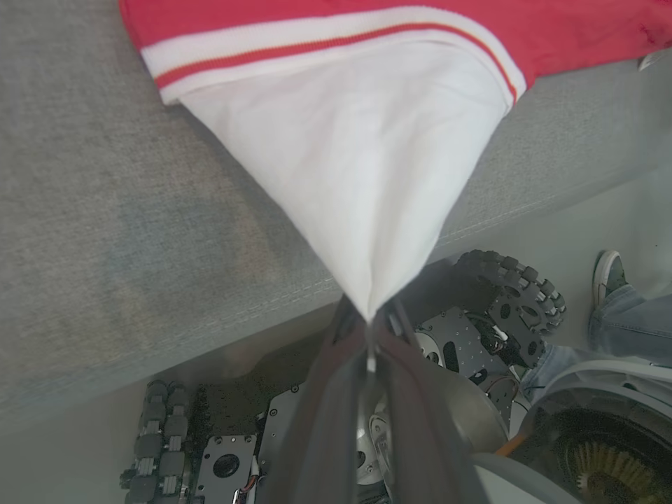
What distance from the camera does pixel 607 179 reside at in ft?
0.904

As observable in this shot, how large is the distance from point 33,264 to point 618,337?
1.163 m

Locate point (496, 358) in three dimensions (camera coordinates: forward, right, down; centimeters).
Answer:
(67.2, 32.6, 21.8)

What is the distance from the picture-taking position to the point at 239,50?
4.67 inches

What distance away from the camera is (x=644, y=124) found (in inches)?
10.56

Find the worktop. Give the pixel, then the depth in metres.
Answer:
(56, 211), 0.120 metres

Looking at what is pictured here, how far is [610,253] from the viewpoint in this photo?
874 mm

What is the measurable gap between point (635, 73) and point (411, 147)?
27.4 centimetres

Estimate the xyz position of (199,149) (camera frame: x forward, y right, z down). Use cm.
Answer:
(13.1, -5.0, -3.8)

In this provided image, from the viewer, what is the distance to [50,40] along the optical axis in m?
0.106

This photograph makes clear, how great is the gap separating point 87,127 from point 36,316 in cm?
6.9

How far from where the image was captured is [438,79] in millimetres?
121

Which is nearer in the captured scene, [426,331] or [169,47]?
[169,47]

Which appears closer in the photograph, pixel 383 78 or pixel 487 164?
pixel 383 78

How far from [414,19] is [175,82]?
9.0 cm

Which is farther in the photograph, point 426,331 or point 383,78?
point 426,331

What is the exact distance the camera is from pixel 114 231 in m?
0.130

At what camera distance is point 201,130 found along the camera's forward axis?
0.130m
